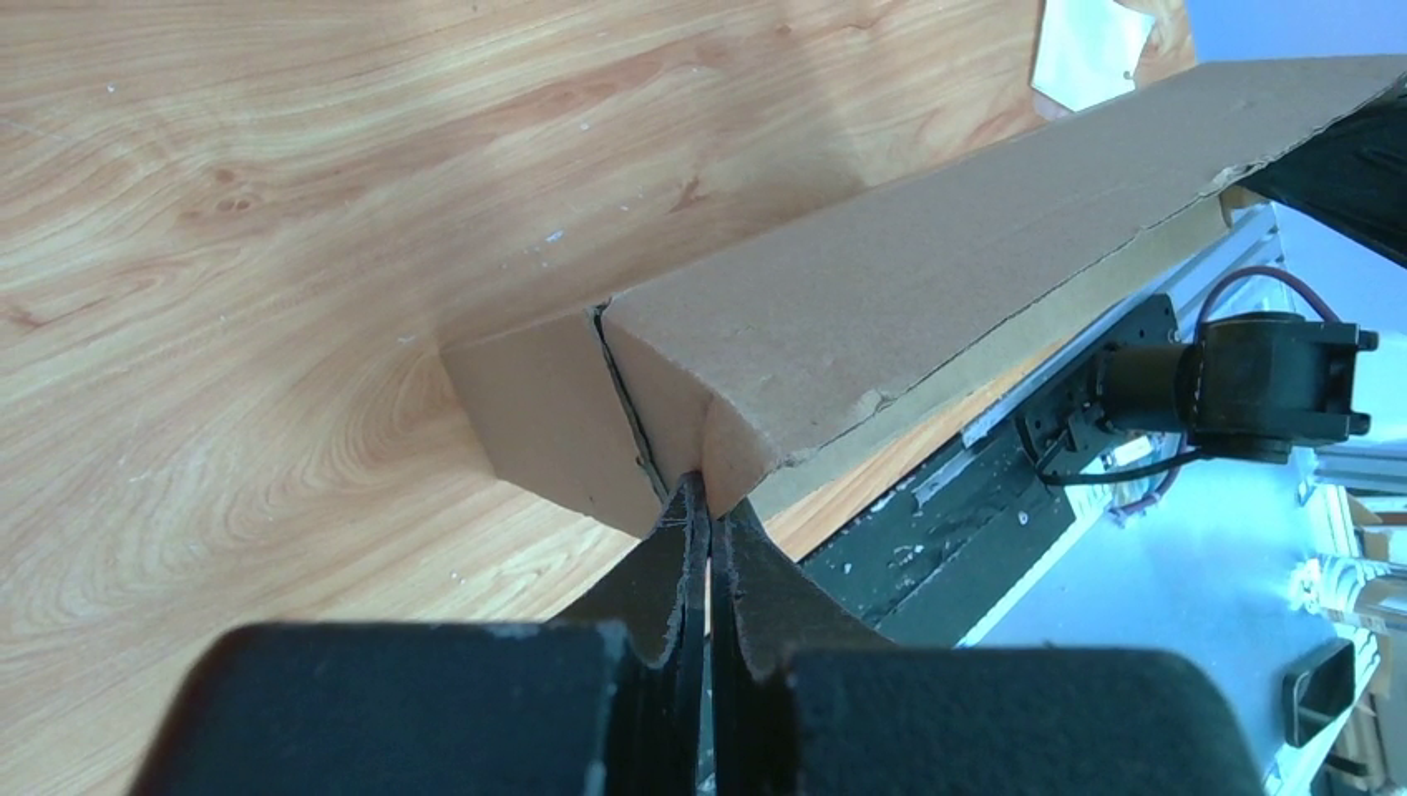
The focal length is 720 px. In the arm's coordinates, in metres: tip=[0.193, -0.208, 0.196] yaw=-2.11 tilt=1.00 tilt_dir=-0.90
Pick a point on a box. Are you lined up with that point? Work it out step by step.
Box: at (749, 368)
Going straight down, the gripper lands at: (638, 474)
Error right in the image ≈ -0.001 m
Error up in the image ≈ 0.024 m
Image right, in the arm's axes = (cos(yaw), sin(yaw)) = (cos(-2.11), sin(-2.11)) = (-0.513, -0.858)
Image up, in the arm's axes = (-sin(yaw), cos(yaw)) = (0.858, -0.513)
Move = error right * image right + error up * image up = -0.001 * (-0.513, -0.858) + 0.024 * (0.858, -0.513) = (0.021, -0.011) m
Goal = tip + move = (0.193, -0.208) + (0.021, -0.011) = (0.214, -0.219) m
Distance to move = sqrt(0.021^2 + (-0.011)^2) = 0.024 m
Lined up (within 0.02 m)? 0.024 >= 0.02, so no
